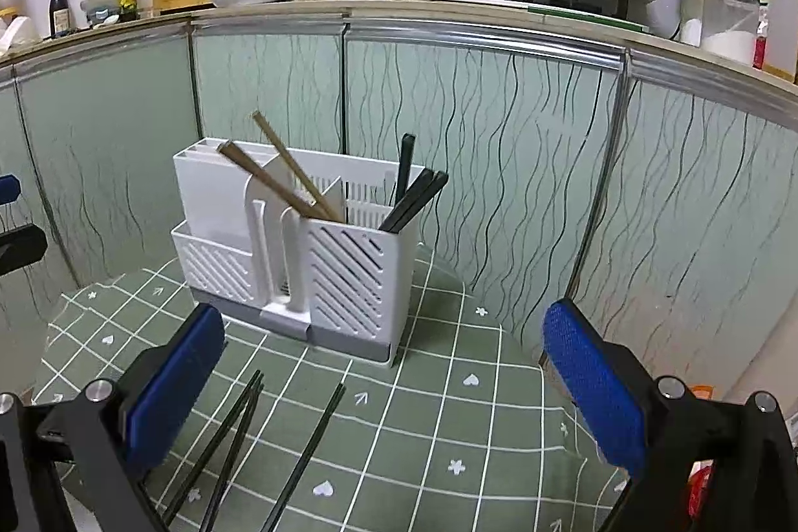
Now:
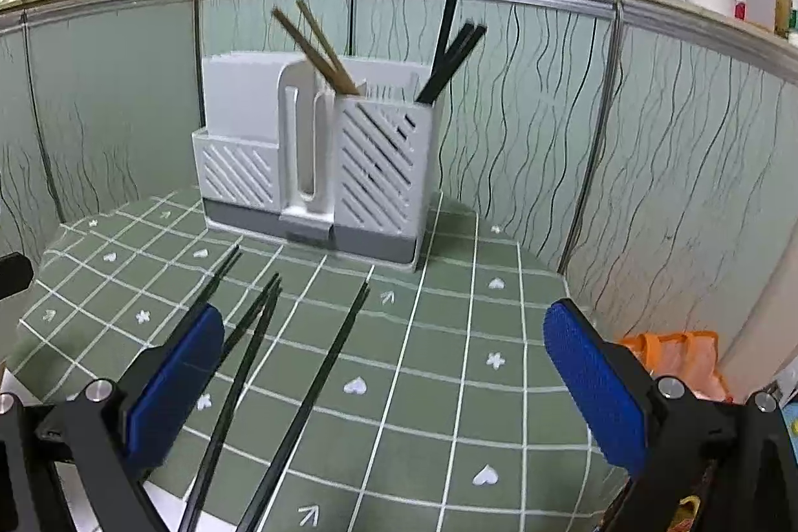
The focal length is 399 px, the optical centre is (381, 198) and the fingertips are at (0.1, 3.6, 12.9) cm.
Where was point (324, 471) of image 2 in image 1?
out of view
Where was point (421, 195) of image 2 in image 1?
[393, 305]
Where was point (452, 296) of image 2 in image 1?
[425, 395]
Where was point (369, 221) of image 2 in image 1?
[344, 325]
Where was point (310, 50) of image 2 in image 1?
[269, 179]
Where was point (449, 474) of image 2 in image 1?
out of view
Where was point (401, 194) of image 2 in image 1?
[372, 306]
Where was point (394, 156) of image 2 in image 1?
[362, 274]
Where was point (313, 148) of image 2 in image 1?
[284, 260]
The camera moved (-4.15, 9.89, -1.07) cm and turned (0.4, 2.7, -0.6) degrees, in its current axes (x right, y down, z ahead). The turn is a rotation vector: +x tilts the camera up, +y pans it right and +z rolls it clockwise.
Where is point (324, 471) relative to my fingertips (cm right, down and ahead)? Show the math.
In image 1: out of view, so can't triangulate
Depth by eye: about 19.8 cm
Right of the camera: about -3.4 cm
Down from the camera: about 16.5 cm
From the fingertips = (right, down, depth) - fingertips = (-3.4, 16.5, 19.8) - (0.1, 3.6, 12.9) = (-3.5, 12.9, 6.9) cm
Between the fingers? no
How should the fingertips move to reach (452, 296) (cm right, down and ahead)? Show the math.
In image 1: (425, 395)
Lens distortion: too large to triangulate
Depth by eye: about 35.1 cm
Right of the camera: about 6.4 cm
Down from the camera: about 8.9 cm
From the fingertips = (right, down, depth) - fingertips = (6.4, 8.9, 35.1) - (0.1, 3.6, 12.9) = (6.3, 5.3, 22.2) cm
Between the fingers? no
